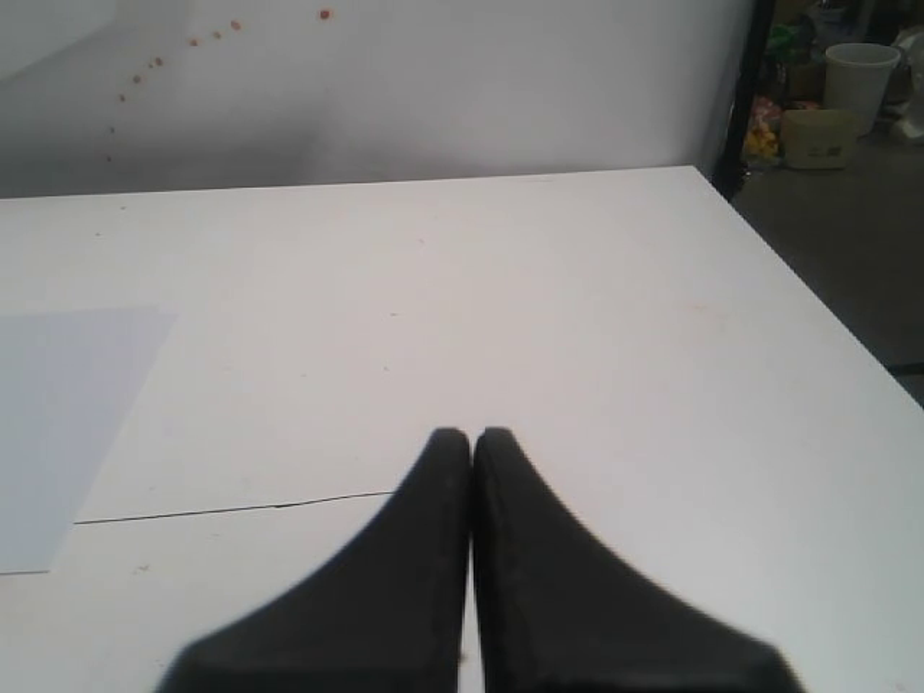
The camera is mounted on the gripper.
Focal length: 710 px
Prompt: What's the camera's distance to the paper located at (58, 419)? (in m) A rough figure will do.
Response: 0.40m

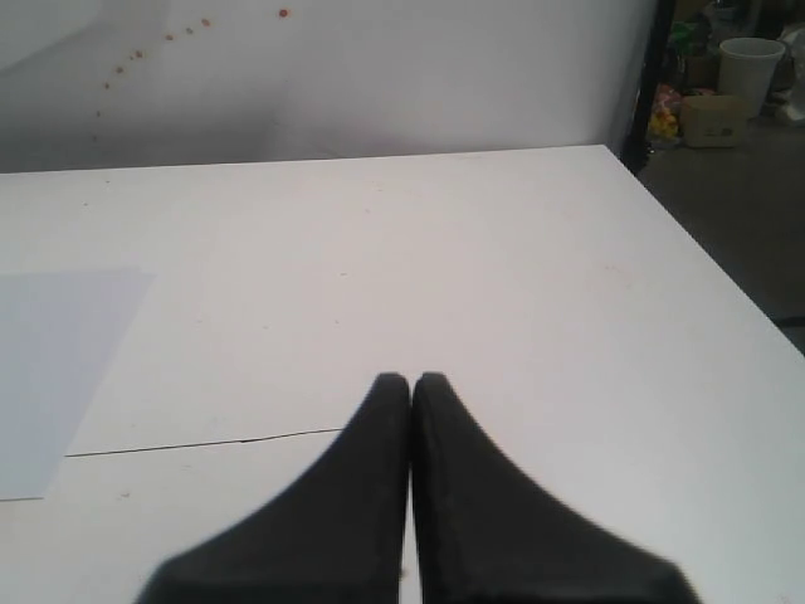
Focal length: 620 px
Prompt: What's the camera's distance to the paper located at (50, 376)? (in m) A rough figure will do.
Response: 0.39m

